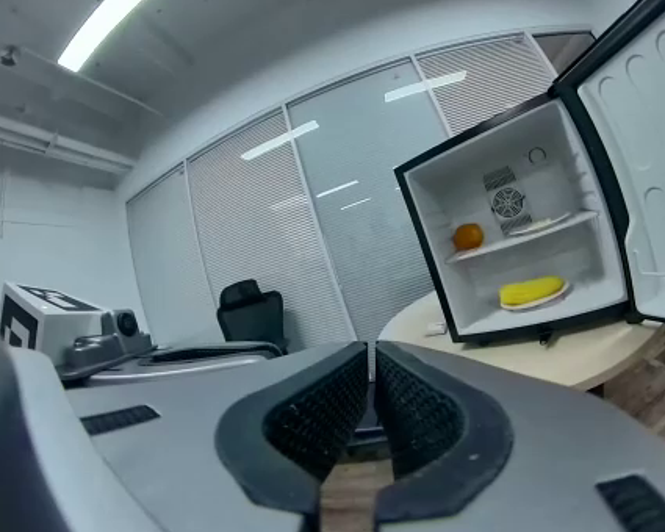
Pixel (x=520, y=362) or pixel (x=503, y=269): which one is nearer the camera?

Pixel (x=520, y=362).

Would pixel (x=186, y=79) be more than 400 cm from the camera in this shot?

No.

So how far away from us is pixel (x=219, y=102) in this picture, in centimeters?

182.2 cm.

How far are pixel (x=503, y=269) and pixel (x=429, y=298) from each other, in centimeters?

48.2 cm.

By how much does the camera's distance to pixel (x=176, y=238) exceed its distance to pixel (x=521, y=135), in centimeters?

169.1 cm.

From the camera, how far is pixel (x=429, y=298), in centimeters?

102.6 cm.

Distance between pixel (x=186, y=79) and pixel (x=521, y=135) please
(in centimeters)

305.7 cm.

